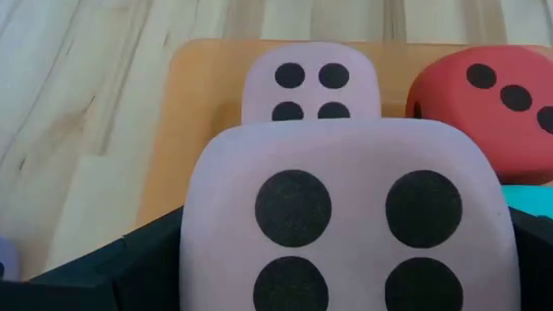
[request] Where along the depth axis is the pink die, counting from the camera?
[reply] 2.9 inches.
